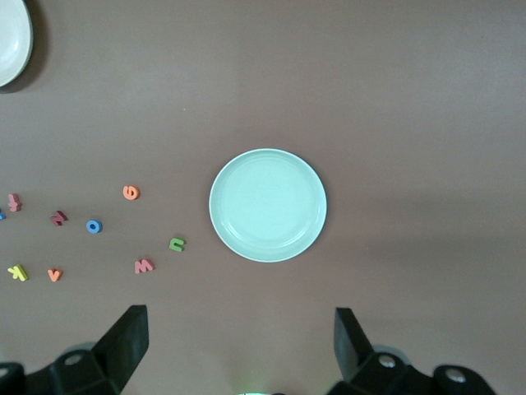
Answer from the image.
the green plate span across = 200 millimetres
